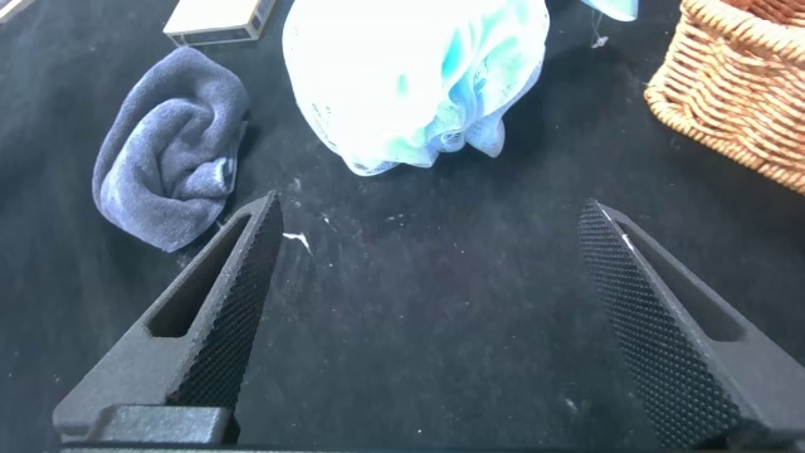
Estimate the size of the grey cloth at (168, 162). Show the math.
Real span: about 12.6 cm
Edges: (133, 234), (218, 64)
Span in the image = sqrt((218 - 133)^2 + (234 - 64)^2) = 190 px
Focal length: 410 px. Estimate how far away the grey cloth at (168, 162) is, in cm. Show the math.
Depth = focal length * real span / span in the image = 410 * 12.6 / 190 = 27.2 cm
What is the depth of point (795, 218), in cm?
17.9
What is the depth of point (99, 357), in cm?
26.0
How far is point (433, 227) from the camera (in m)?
0.23
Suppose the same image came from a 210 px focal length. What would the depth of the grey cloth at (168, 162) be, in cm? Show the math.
Depth = focal length * real span / span in the image = 210 * 12.6 / 190 = 13.9 cm
